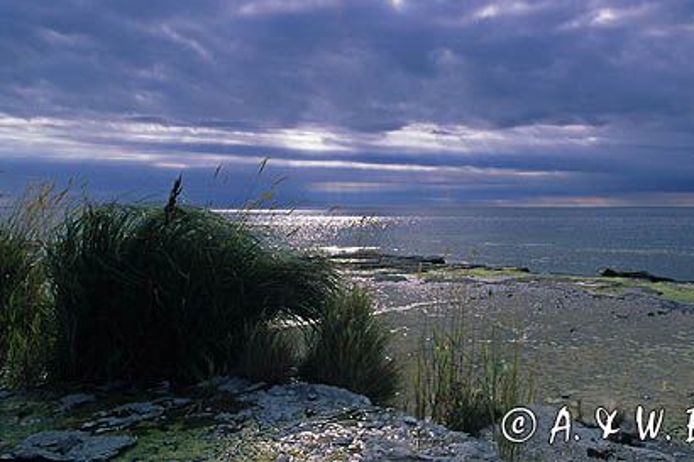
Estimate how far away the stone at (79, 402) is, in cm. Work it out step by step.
Opposite edges: (58, 407), (93, 394)
Real size ≈ 30.3 cm
Size in pixels = √((93 - 58)² + (407 - 394)²) = 37 px
Focal length ≈ 710 px
Depth = focal length · real size / size in pixels = 710 · 30.3 / 37 = 581.4 cm
